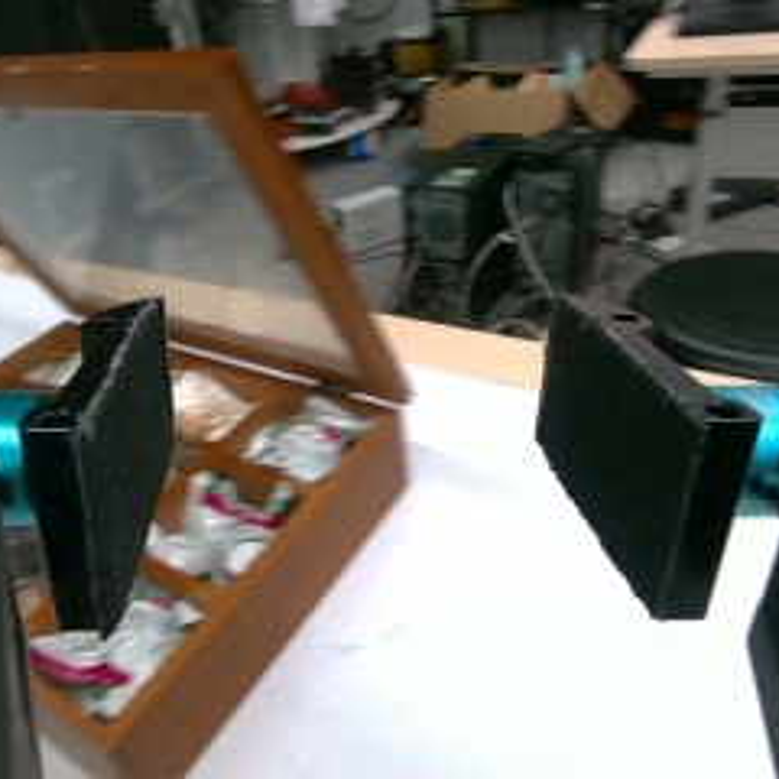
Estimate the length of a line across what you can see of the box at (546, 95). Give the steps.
Actual span ~ 69.9 cm
Edges: (422, 109), (629, 86)
Apparent span = sqrt((629 - 422)**2 + (109 - 86)**2) = 208 px
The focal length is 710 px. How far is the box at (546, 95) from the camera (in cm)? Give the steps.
Depth = focal length * actual span / apparent span = 710 * 69.9 / 208 = 238.6 cm
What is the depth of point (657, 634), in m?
0.280
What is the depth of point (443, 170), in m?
1.676
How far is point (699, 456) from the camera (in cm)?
7.4
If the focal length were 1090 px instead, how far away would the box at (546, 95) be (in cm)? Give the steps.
Depth = focal length * actual span / apparent span = 1090 * 69.9 / 208 = 366.3 cm
